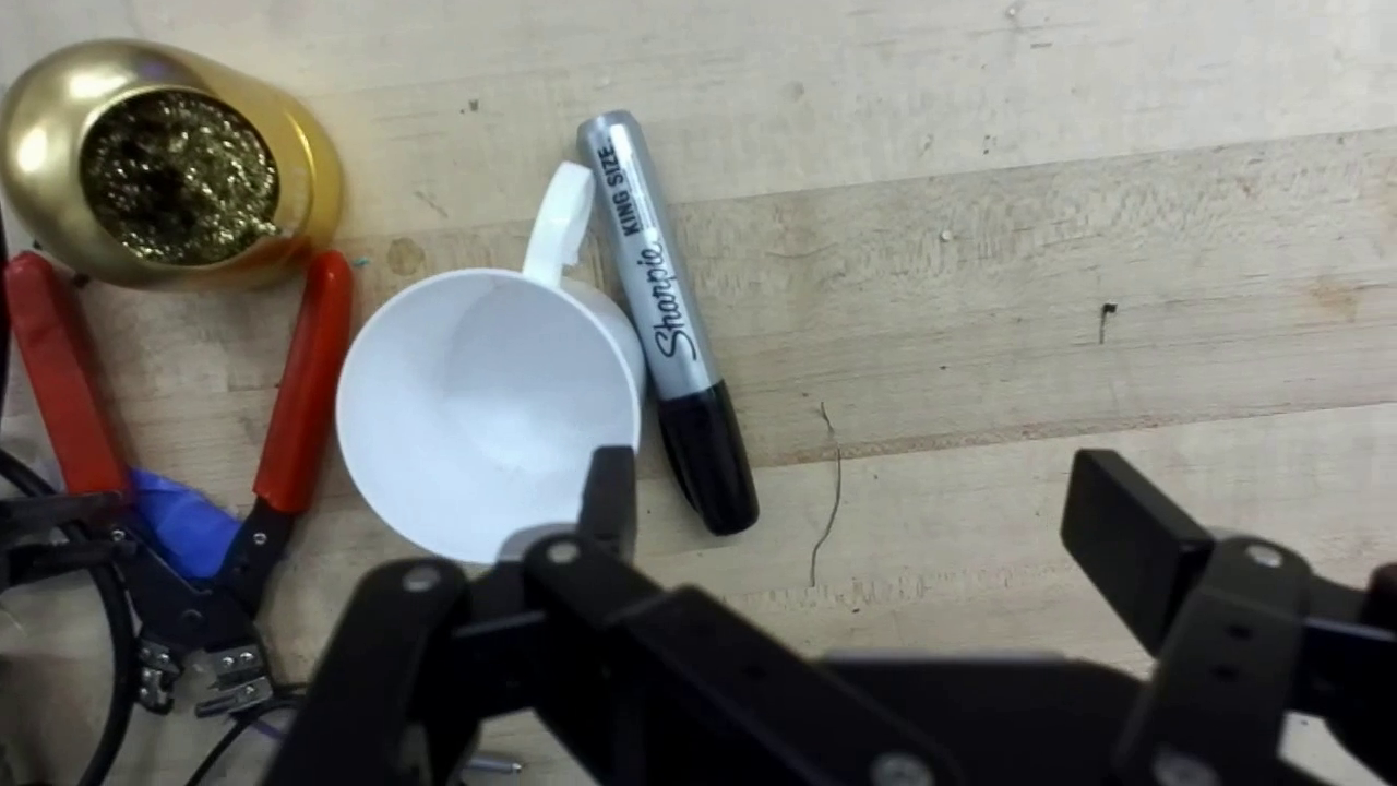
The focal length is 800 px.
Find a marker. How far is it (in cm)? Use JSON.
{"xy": [669, 317], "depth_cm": 24.9}
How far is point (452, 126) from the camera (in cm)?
25.9
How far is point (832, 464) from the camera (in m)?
0.28
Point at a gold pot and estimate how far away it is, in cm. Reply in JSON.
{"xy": [306, 163], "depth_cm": 23.8}
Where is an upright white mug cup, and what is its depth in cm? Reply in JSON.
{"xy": [479, 394], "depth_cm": 26.4}
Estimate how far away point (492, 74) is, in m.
0.26
